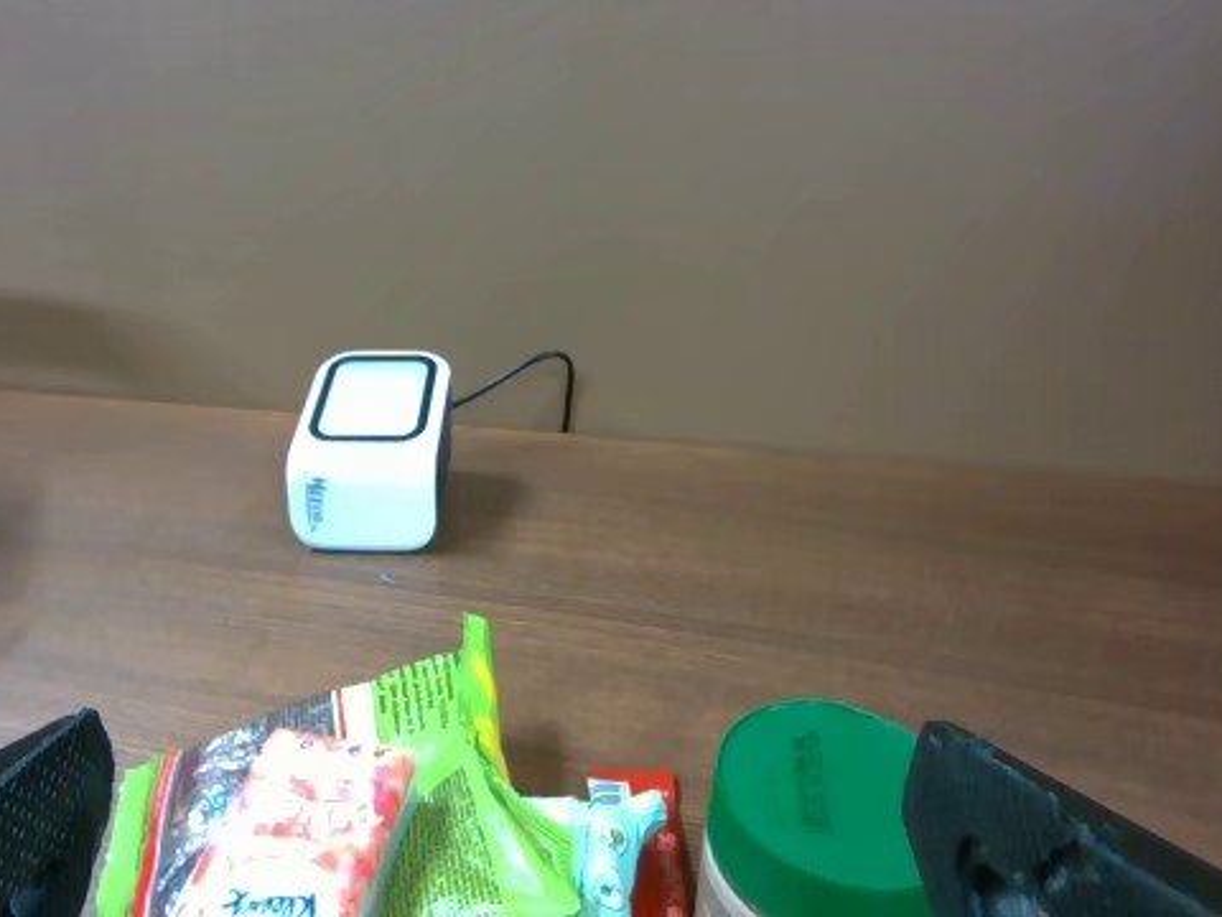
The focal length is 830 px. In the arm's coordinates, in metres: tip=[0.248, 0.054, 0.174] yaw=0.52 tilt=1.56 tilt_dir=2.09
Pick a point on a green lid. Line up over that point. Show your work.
Green lid: at (808, 836)
Going straight down, the gripper lands: below the image
Gap right in the image: about 0.073 m
Gap up in the image: about 0.078 m
Image right, in the arm's axes = (cos(yaw), sin(yaw)) = (cos(0.52), sin(0.52)) = (0.868, 0.497)
Image up, in the arm's axes = (-sin(yaw), cos(yaw)) = (-0.497, 0.868)
Move = gap right * image right + gap up * image up = 0.073 * (0.868, 0.497) + 0.078 * (-0.497, 0.868) = (0.025, 0.104) m
Target = tip + move = (0.248, 0.054) + (0.025, 0.104) = (0.273, 0.158) m
Length of the move = sqrt(0.025^2 + 0.104^2) = 0.107 m
Lined up before moving (within 0.02 m)? 0.107 >= 0.02, so no
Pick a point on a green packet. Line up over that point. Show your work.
Green packet: at (484, 854)
Going straight down, the gripper lands: below the image
Gap right in the image: about -0.011 m
Gap up in the image: about 0.102 m
Image right, in the arm's axes = (cos(yaw), sin(yaw)) = (cos(0.52), sin(0.52)) = (0.868, 0.497)
Image up, in the arm's axes = (-sin(yaw), cos(yaw)) = (-0.497, 0.868)
Move = gap right * image right + gap up * image up = -0.011 * (0.868, 0.497) + 0.102 * (-0.497, 0.868) = (-0.060, 0.083) m
Target = tip + move = (0.248, 0.054) + (-0.060, 0.083) = (0.188, 0.137) m
Length of the move = sqrt((-0.060)^2 + 0.083^2) = 0.102 m
Lined up before moving (within 0.02 m)? 0.102 >= 0.02, so no
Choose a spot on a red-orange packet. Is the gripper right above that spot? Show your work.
Red-orange packet: at (665, 864)
Going straight down, the gripper lands: below the image
Gap right in the image: about 0.047 m
Gap up in the image: about 0.121 m
Image right, in the arm's axes = (cos(yaw), sin(yaw)) = (cos(0.52), sin(0.52)) = (0.868, 0.497)
Image up, in the arm's axes = (-sin(yaw), cos(yaw)) = (-0.497, 0.868)
Move = gap right * image right + gap up * image up = 0.047 * (0.868, 0.497) + 0.121 * (-0.497, 0.868) = (-0.019, 0.128) m
Target = tip + move = (0.248, 0.054) + (-0.019, 0.128) = (0.229, 0.182) m
Length of the move = sqrt((-0.019)^2 + 0.128^2) = 0.129 m
Lined up (within 0.02 m)? 0.129 >= 0.02, so no
